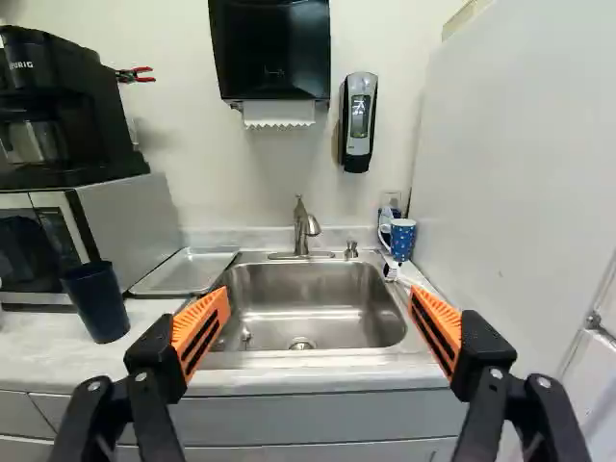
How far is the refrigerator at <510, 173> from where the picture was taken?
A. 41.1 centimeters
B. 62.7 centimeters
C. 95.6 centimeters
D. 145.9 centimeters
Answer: A
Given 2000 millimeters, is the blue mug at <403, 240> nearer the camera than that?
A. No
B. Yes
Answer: B
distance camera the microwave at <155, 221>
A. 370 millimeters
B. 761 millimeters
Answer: B
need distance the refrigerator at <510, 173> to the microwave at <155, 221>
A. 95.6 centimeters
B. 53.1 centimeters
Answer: A
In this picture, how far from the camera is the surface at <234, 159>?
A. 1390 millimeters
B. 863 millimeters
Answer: B
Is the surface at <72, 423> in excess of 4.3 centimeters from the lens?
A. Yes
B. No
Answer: A
